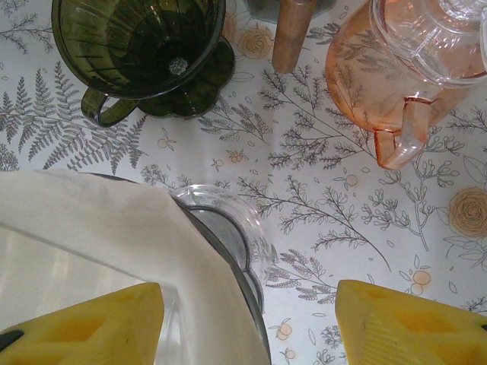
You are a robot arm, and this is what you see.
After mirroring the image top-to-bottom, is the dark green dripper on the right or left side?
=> left
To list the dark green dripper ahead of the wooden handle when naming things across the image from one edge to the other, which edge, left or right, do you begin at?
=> left
